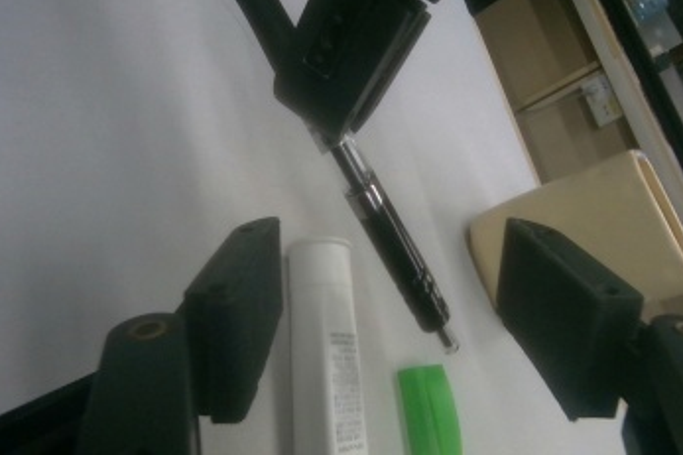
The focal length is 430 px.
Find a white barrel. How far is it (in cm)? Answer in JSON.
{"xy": [325, 347], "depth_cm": 14.8}
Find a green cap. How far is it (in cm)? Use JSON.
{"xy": [432, 410], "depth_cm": 18.8}
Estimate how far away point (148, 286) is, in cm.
13.4
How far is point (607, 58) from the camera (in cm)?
131.2
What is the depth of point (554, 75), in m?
1.589
